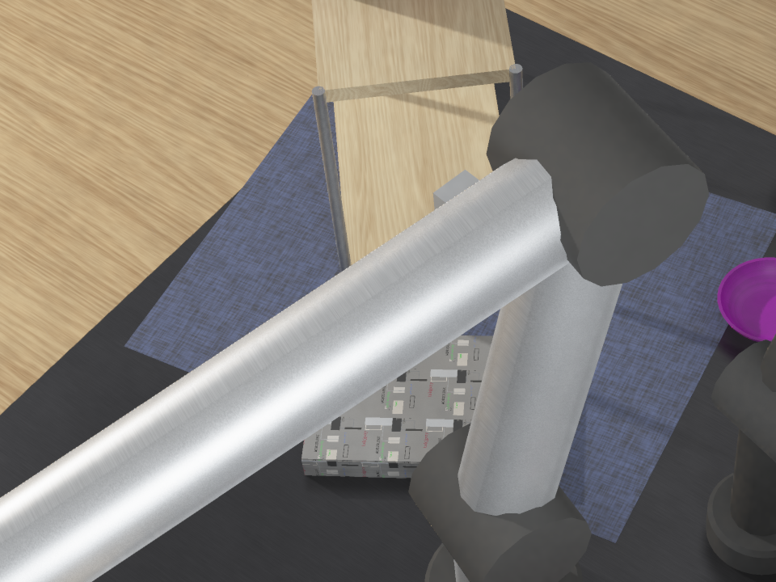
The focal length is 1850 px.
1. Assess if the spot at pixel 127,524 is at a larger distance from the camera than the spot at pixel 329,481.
nope
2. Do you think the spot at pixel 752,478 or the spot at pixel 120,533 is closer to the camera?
The spot at pixel 120,533 is nearer the lens.
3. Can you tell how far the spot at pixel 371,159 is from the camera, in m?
1.84 m or so.
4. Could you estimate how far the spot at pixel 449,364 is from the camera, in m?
About 1.66 m.
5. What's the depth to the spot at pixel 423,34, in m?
It's roughly 1.57 m from the lens.
